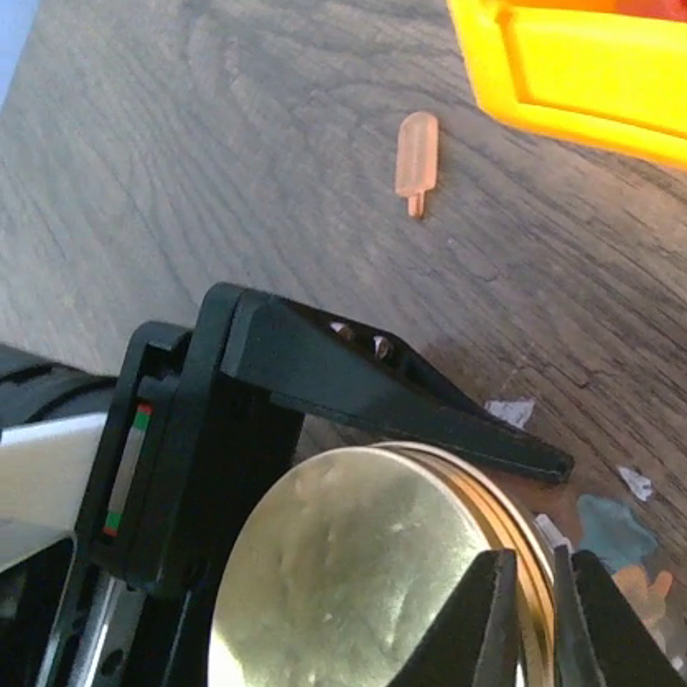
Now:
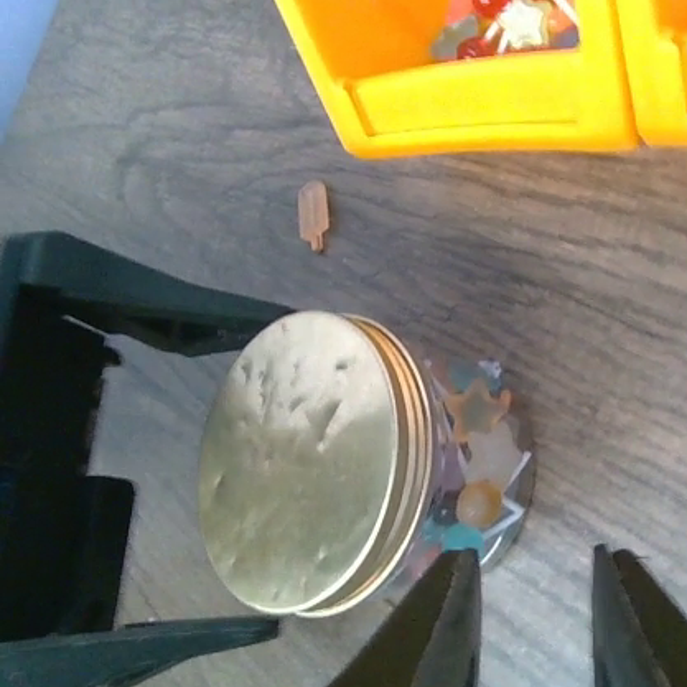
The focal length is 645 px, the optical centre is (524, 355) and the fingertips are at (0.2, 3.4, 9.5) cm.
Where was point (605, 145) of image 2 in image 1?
out of view
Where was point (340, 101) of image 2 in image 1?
[485, 36]
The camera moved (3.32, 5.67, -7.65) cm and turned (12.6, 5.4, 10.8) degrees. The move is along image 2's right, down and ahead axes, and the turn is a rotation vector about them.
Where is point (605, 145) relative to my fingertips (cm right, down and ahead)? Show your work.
Same point in image 1: out of view, so can't triangulate
Depth by eye ≈ 18.7 cm
Right of the camera = (x − centre x) × depth ÷ focal length = (605 − 524) × 18.7 ÷ 645 = 2.3 cm
Down from the camera = (y − centre y) × depth ÷ focal length = (145 − 355) × 18.7 ÷ 645 = -6.1 cm
Offset = (right, down, depth) − fingertips = (2.3, -6.1, 18.7) − (0.2, 3.4, 9.5) = (2.1, -9.5, 9.2) cm
Between the fingers? no
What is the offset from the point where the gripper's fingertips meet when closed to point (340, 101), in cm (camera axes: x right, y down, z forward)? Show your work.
Same point in image 1: (485, 36)
Lens distortion: small
With the camera's turn undone = (485, 36) rotated by (-12.6, -5.4, -10.8) degrees = (386, 211)
Shift in y = 211 − 101 = 110 px
Pixels from centre = 211 − 355 = -144 px
Depth = (focal length × move down − pixels from centre × move ahead) ÷ shift = (645 × 5.67 − (-144) × (-7.65)) ÷ 110 = (3657.15 − 1101.6) ÷ 110 = 2555.55 ÷ 110 = 23.2 cm
Right of the camera = (x − centre x) × depth ÷ focal length = (340 − 524) × 23.2 ÷ 645 = -6.6 cm
Down from the camera = (y − centre y) × depth ÷ focal length = (101 − 355) × 23.2 ÷ 645 = -9.1 cm
Offset = (right, down, depth) − fingertips = (-6.6, -9.1, 23.2) − (0.2, 3.4, 9.5) = (-6.8, -12.5, 13.7) cm
Between the fingers? no
